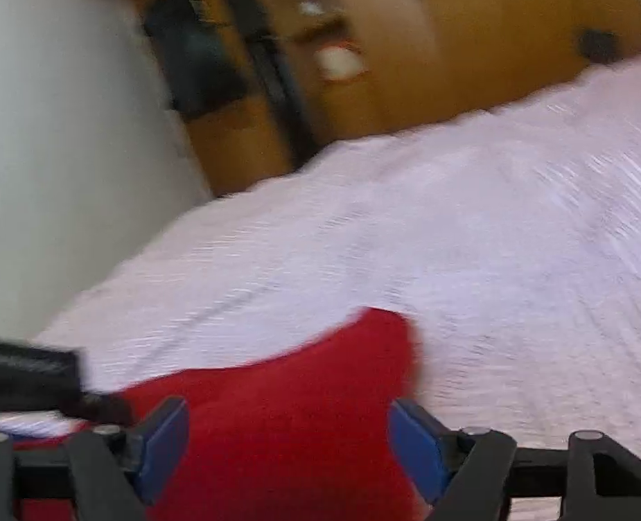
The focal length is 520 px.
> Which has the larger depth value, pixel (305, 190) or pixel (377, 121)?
pixel (377, 121)
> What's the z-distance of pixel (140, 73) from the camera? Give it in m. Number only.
3.24
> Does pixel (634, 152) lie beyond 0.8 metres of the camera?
No.
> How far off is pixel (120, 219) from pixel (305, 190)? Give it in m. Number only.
1.97
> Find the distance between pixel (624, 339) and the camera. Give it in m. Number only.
0.27
